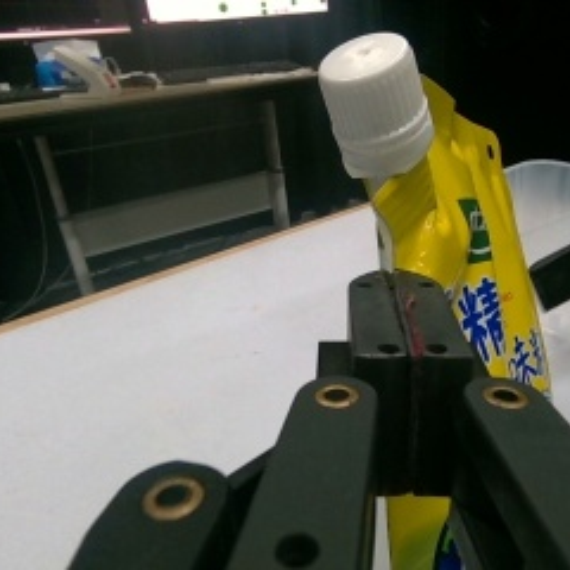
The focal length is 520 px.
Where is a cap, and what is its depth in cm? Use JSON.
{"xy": [381, 100], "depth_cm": 10.1}
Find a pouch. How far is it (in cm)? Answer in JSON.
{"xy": [478, 255], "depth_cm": 13.8}
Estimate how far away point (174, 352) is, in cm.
40.6
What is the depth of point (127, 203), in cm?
167.9
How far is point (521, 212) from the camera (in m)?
0.519
